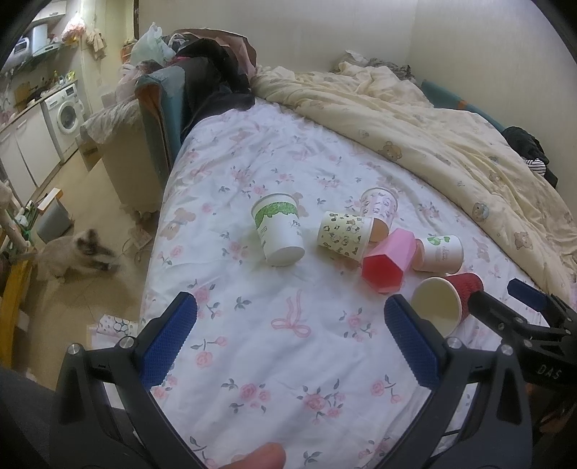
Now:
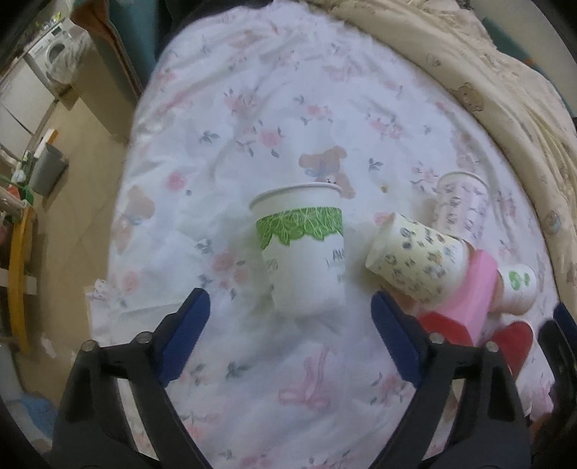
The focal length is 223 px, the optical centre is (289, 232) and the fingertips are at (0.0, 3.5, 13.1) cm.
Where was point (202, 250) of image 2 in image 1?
[223, 237]
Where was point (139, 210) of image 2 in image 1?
[185, 218]
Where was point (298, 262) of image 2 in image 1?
[276, 224]
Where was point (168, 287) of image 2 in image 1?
[202, 254]
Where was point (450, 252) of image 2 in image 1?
[361, 219]
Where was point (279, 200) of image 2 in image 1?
[265, 201]
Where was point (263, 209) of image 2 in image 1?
[258, 208]
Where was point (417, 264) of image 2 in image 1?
[341, 227]
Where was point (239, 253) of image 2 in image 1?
[244, 243]
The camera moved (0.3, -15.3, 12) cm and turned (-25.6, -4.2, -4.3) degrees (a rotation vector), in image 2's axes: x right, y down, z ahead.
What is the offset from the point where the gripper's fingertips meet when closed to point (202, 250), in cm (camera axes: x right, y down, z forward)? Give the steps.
In image 1: (223, 237)
Lens distortion: small
With the camera's turn undone = (223, 237) rotated by (25.6, 4.2, 4.3) degrees = (239, 127)
Shift in y = 127 - 250 = -123 px
Pixels from centre = 127 - 232 = -105 px
Depth = (focal length * move down - pixels from centre * move ahead) / shift = (223 * (-15.3) - (-105) * 12) / (-123) = (-3411.9 - (-1260)) / (-123) = -2151.9 / (-123) = 17.5 cm
Right of the camera: about -7.3 cm
Down from the camera: about 1.5 cm
Offset = (right, down, depth) - fingertips = (-7.3, 1.5, 17.5) - (0.0, 3.5, 13.1) = (-7.3, -2.0, 4.4) cm
Between the fingers? no
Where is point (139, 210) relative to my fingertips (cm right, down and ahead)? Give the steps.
In image 1: (185, 218)
Lens distortion: noticeable, but triangulation still works here
With the camera's turn undone = (185, 218) rotated by (25.6, 4.2, 4.3) degrees = (196, 101)
Shift in y = 101 - 210 = -109 px
Pixels from centre = 101 - 232 = -131 px
Depth = (focal length * move down - pixels from centre * move ahead) / shift = (223 * (-15.3) - (-131) * 12) / (-109) = (-3411.9 - (-1572)) / (-109) = -1839.9 / (-109) = 16.9 cm
Right of the camera: about -13.7 cm
Down from the camera: about -2.0 cm
Offset = (right, down, depth) - fingertips = (-13.7, -2.0, 16.9) - (0.0, 3.5, 13.1) = (-13.7, -5.5, 3.8) cm
Between the fingers? no
